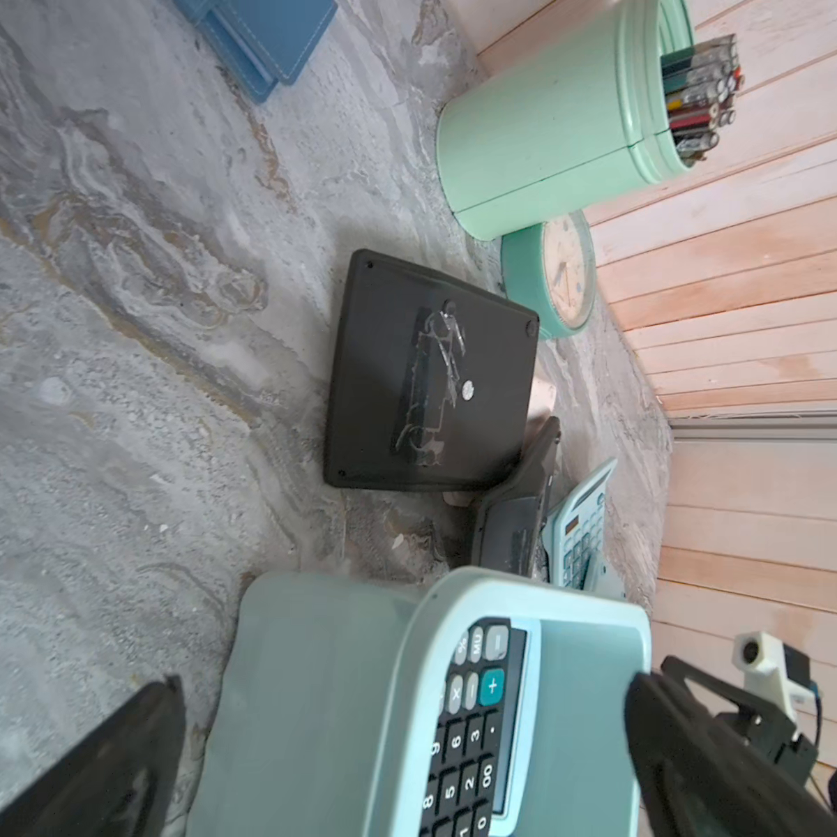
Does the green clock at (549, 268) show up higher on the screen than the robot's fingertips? yes
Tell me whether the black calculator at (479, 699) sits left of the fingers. no
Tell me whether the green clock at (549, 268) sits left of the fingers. no
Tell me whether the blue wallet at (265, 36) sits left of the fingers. yes
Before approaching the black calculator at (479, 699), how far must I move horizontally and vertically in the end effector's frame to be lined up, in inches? right: 1.6 inches; down: 5.6 inches
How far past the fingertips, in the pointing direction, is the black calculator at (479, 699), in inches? 3.9 inches
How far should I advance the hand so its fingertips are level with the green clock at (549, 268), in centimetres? 35.7 centimetres
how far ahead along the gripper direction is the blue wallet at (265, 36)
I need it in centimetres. 23.3 centimetres
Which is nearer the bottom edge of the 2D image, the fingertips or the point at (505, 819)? the point at (505, 819)
